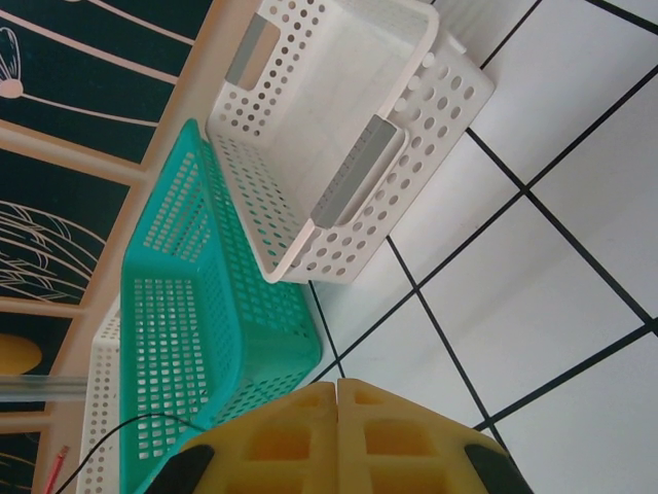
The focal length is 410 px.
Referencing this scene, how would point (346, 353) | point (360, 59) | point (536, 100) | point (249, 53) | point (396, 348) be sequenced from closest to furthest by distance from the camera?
point (536, 100), point (396, 348), point (346, 353), point (360, 59), point (249, 53)

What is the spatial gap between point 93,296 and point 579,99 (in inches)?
32.32

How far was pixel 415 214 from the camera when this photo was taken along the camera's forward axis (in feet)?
1.031

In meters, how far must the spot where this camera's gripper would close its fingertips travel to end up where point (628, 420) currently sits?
0.172

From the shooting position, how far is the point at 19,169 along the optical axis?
55.8 centimetres

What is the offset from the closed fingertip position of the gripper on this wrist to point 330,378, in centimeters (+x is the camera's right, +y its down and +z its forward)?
(-0.1, 7.5, 25.7)

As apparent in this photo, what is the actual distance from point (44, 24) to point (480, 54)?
1.548ft

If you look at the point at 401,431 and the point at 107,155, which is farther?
the point at 107,155

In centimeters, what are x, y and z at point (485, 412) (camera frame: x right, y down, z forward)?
(9.3, 9.5, 24.0)

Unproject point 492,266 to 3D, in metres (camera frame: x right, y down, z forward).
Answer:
(0.104, 0.009, 0.256)

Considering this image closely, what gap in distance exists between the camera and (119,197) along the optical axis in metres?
0.636

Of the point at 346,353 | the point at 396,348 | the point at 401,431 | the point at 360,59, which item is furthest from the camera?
the point at 360,59

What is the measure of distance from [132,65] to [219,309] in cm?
33.0

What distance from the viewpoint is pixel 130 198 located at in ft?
2.106

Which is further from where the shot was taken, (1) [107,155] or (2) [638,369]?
(1) [107,155]

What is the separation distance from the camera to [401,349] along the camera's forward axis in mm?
298

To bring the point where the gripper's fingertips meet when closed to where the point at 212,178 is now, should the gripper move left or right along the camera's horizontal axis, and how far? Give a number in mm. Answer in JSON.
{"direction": "left", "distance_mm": 118}

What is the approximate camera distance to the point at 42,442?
84.1 cm

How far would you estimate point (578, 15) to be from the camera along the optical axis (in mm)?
246

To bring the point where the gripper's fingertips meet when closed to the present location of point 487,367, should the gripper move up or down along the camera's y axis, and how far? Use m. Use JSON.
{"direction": "down", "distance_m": 0.036}

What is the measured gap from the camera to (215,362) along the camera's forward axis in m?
0.511

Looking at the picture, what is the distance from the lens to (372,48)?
1.306 feet

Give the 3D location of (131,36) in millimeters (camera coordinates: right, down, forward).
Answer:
(-239, -259, 486)

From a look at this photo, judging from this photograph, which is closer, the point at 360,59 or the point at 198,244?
the point at 360,59

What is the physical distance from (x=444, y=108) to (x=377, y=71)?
144 millimetres

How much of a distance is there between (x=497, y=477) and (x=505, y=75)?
11.28 inches

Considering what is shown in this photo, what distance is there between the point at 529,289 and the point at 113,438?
71.9 centimetres
